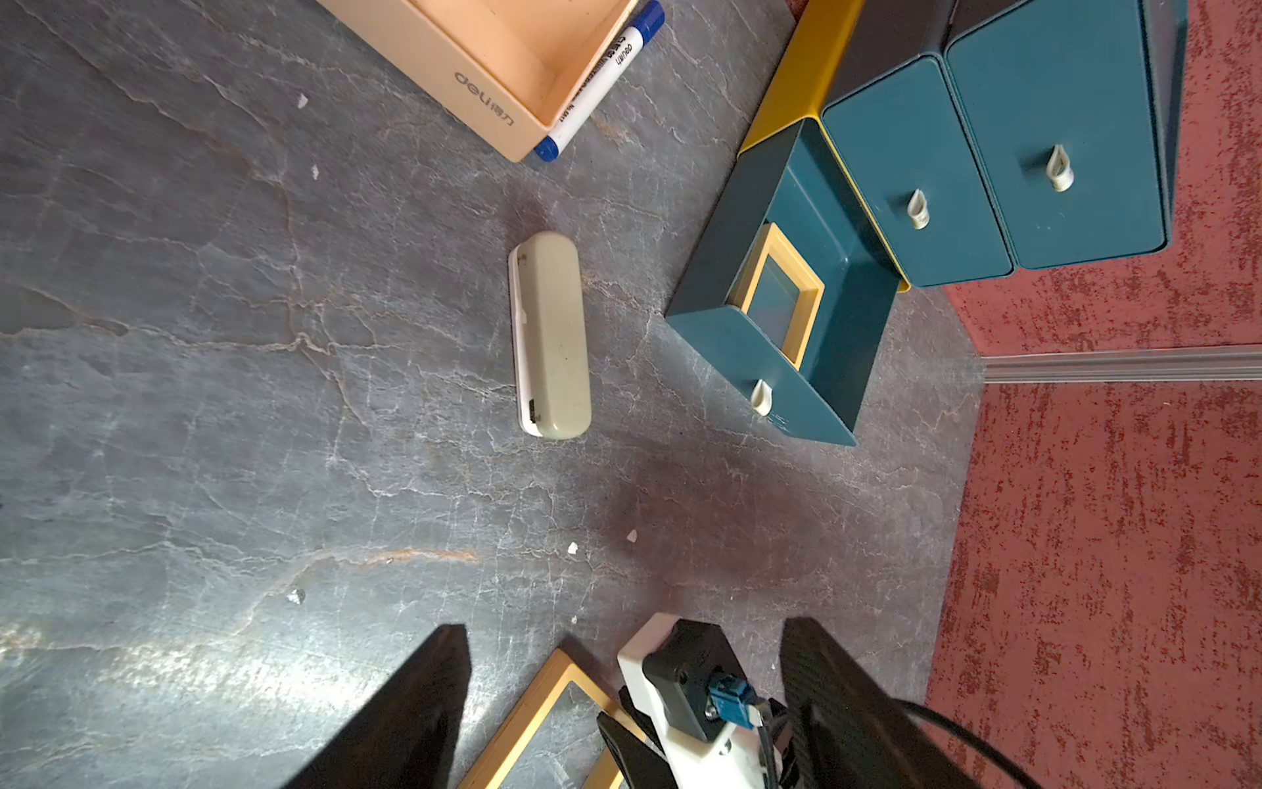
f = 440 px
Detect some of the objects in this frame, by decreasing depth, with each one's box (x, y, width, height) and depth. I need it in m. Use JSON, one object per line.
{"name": "blue drawer cabinet", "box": [666, 120, 234, 325], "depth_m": 0.411}
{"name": "yellow wooden frame", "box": [729, 223, 95, 147], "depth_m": 0.368}
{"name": "blue drawer cabinet", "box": [822, 55, 191, 232], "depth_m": 0.301}
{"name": "blue white marker", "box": [535, 0, 130, 162], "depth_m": 0.292}
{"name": "beige plastic tray", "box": [320, 0, 317, 161], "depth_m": 0.252}
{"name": "yellow wooden frame", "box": [459, 648, 185, 141], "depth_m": 0.248}
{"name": "blue drawer cabinet", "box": [946, 0, 225, 269], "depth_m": 0.248}

